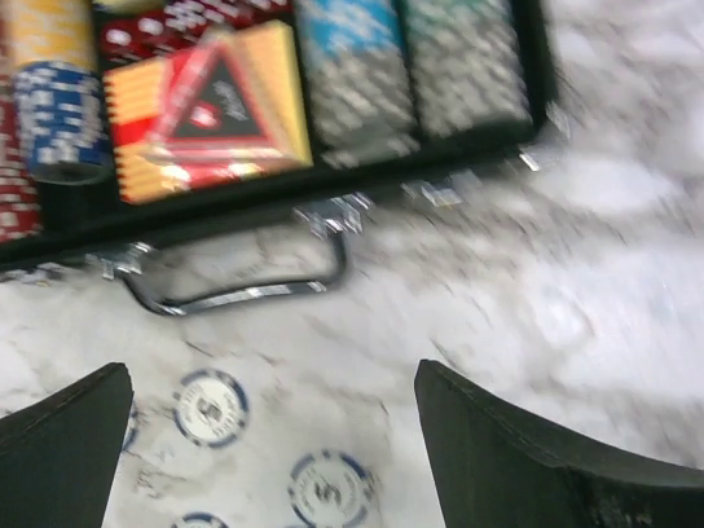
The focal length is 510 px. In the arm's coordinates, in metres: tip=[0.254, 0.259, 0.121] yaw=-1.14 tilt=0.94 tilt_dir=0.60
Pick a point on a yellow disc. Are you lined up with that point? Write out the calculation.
Yellow disc: at (47, 26)
Going straight down, the gripper lands at: (328, 359)
Error right in the picture ≈ -0.122 m
Error up in the picture ≈ 0.157 m
Picture right, in the arm's axes = (cos(yaw), sin(yaw)) = (cos(-1.14), sin(-1.14)) = (0.418, -0.909)
Picture up, in the arm's axes = (-sin(yaw), cos(yaw)) = (0.909, 0.418)
Move = error right × picture right + error up × picture up = -0.122 × (0.418, -0.909) + 0.157 × (0.909, 0.418) = (0.092, 0.177) m
Goal = tip + move = (0.254, 0.259) + (0.092, 0.177) = (0.346, 0.436) m
Length of the move = √(0.092² + 0.177²) = 0.199 m
Lined up (within 0.02 m)? 0.199 ≥ 0.02, so no
